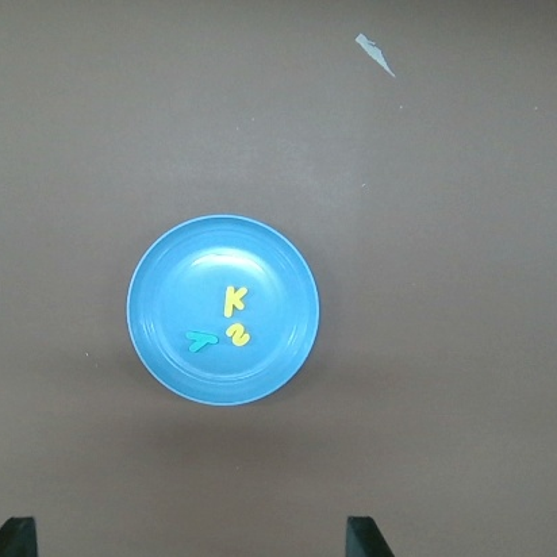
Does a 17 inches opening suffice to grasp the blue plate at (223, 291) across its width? Yep
